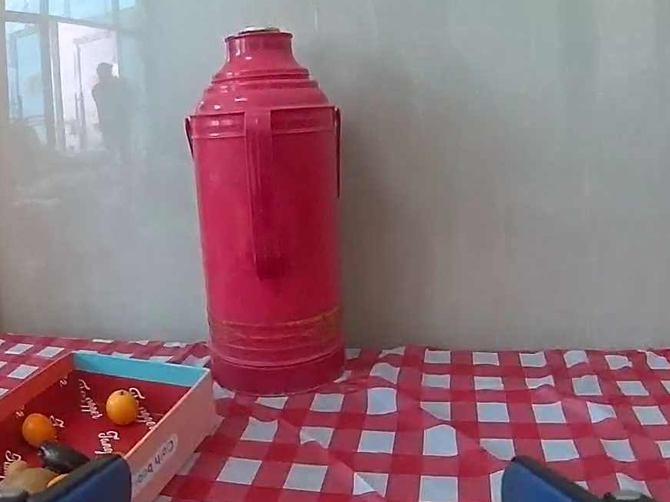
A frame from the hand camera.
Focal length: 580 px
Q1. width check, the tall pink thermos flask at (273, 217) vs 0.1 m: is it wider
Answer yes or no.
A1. Yes.

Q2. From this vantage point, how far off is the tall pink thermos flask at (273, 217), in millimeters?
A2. 514 mm.

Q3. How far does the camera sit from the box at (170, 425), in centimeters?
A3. 44.4 cm.

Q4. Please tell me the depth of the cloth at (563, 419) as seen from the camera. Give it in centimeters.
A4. 50.8 cm.

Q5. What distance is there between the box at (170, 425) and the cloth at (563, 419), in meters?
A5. 0.357 m.

